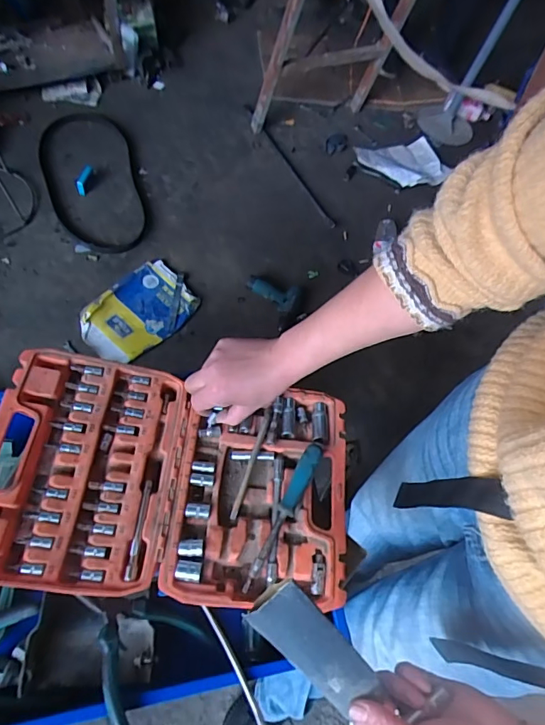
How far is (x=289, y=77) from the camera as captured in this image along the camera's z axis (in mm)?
1632

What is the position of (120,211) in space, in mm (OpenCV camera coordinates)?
(-468, -464, 1409)

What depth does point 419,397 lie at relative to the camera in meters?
1.300

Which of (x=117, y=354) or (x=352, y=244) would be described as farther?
(x=352, y=244)

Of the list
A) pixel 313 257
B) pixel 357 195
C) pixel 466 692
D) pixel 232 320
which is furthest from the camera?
pixel 357 195

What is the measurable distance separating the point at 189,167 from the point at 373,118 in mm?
840

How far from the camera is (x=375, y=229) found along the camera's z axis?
5.562 ft

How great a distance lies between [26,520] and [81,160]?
1.301 metres

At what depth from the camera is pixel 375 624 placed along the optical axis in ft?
2.210

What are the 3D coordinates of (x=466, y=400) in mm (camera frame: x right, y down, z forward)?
(210, 41, 496)

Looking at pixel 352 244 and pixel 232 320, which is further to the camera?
pixel 352 244

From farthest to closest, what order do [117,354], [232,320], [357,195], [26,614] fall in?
[357,195], [232,320], [117,354], [26,614]

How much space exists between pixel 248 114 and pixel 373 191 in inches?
21.52

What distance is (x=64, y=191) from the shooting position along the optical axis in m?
1.391

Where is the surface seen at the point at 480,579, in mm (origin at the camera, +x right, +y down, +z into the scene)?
(210, 220, 464)

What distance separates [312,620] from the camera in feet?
1.219

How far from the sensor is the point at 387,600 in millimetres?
661

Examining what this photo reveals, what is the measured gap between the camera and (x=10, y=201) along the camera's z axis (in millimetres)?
1314

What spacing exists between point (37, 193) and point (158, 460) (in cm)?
122.0

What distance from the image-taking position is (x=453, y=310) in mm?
393

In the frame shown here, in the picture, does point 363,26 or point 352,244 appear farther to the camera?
point 363,26

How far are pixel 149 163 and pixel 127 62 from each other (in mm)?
319

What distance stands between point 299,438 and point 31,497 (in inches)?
11.57
